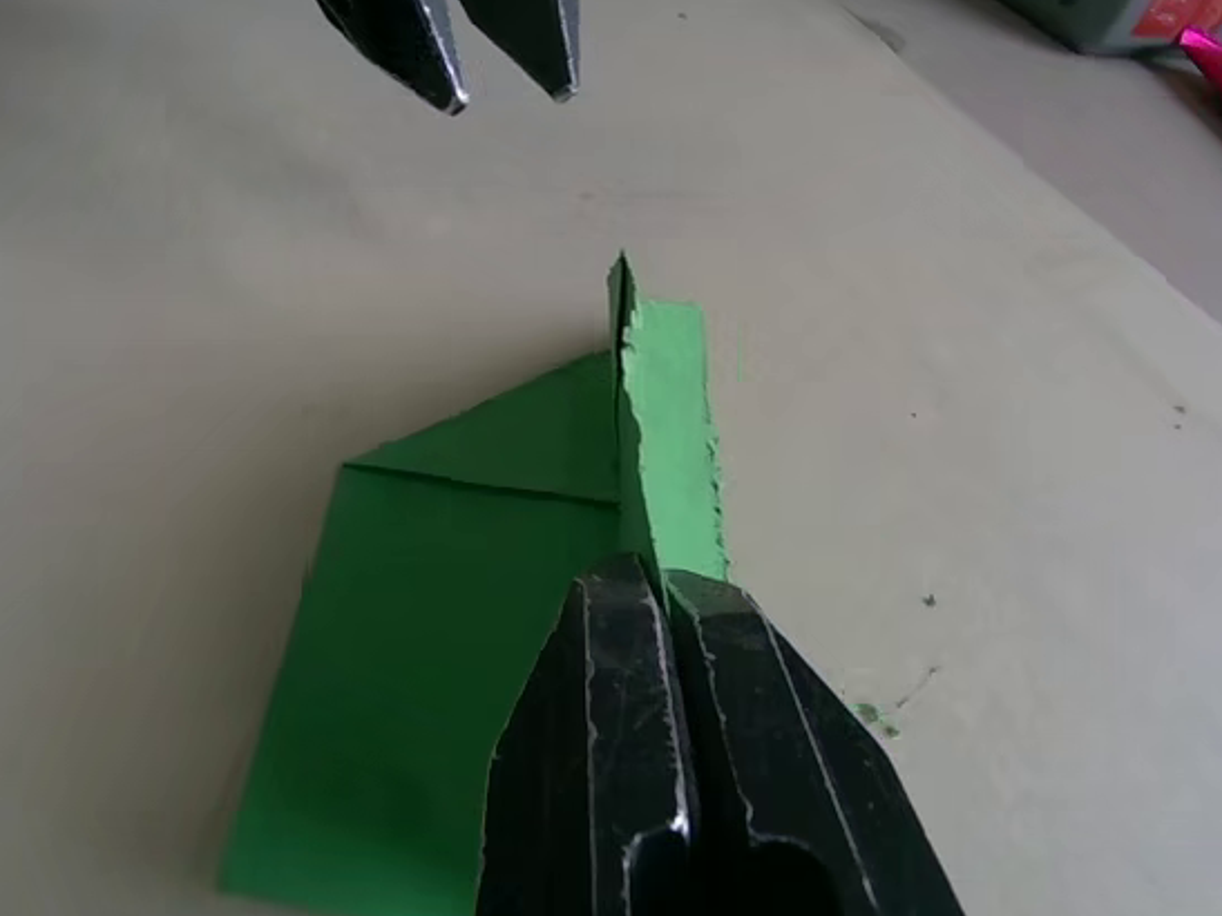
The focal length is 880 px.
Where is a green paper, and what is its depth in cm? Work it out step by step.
Pixel: (463, 528)
Opposite edges: (269, 898), (682, 307)
Apparent span = sqrt((682 - 269)^2 + (898 - 307)^2) = 721 px
True span: about 12.4 cm
Depth = focal length * true span / apparent span = 880 * 12.4 / 721 = 15.1 cm
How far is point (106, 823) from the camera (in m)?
0.114
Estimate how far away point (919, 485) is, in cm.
18.5
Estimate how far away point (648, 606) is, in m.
0.080
